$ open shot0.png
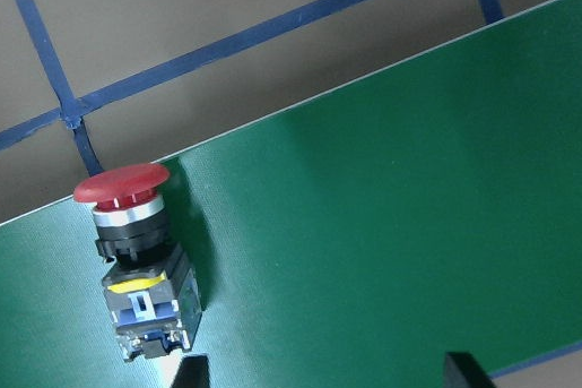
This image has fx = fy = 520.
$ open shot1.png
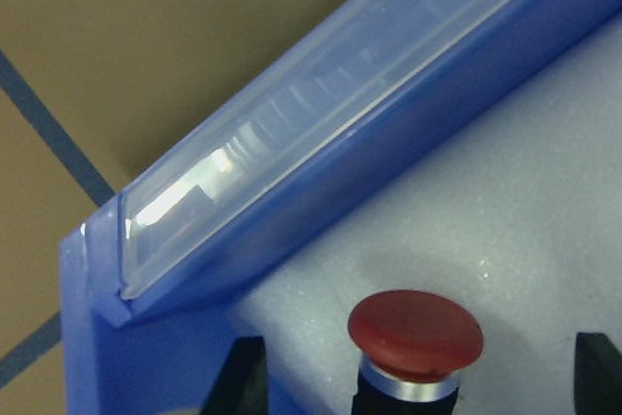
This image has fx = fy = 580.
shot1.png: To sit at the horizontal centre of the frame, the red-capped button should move left.
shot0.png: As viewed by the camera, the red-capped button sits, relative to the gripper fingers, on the left.
